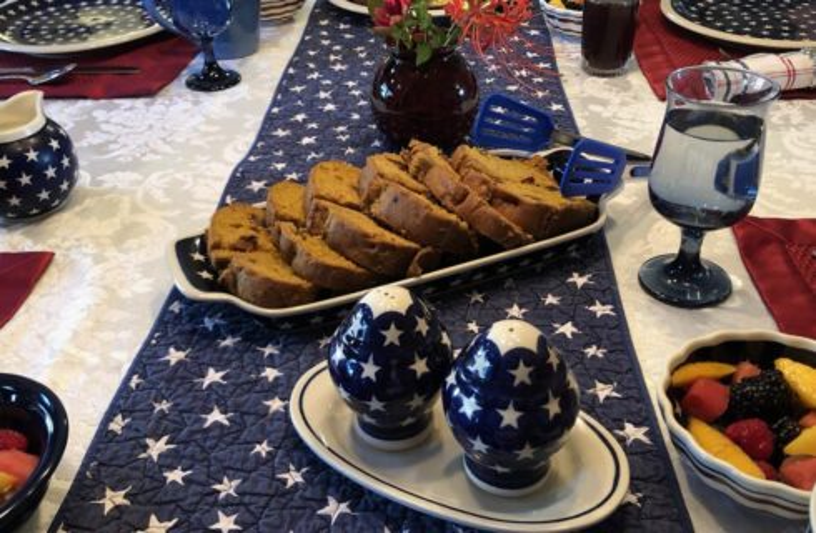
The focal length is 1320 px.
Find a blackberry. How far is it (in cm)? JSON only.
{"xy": [761, 397], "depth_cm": 75.0}
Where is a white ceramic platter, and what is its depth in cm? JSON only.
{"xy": [207, 285], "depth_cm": 89.7}
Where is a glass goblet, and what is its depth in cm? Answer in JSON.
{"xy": [705, 174], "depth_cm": 87.0}
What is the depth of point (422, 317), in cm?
74.6
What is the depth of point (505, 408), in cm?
70.7
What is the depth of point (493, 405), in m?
0.708
